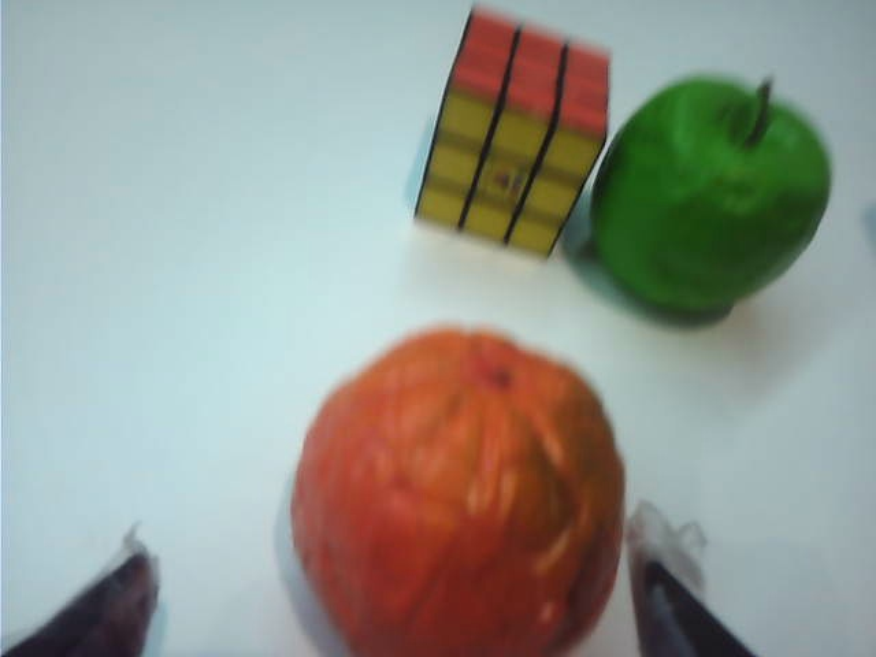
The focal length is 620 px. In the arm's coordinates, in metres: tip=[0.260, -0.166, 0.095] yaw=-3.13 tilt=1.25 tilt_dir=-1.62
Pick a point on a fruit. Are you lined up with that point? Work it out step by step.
Fruit: pixel (713, 184)
Where the gripper would land if lowered vertically: (379, 609)
Offset right in the picture ≈ 0.093 m
Offset up in the picture ≈ 0.133 m
Picture right, in the arm's axes = (cos(yaw), sin(yaw)) = (cos(-3.13), sin(-3.13)) = (-1.000, -0.012)
Picture up, in the arm's axes = (-sin(yaw), cos(yaw)) = (0.012, -1.000)
Move = offset right · picture right + offset up · picture up = 0.093 · (-1.000, -0.012) + 0.133 · (0.012, -1.000) = (-0.091, -0.134) m
New position = tip + move = (0.260, -0.166) + (-0.091, -0.134) = (0.169, -0.300) m
Length of the move = √((-0.091)² + (-0.134)²) = 0.162 m
Lined up (within 0.02 m)? 0.162 ≥ 0.02, so no
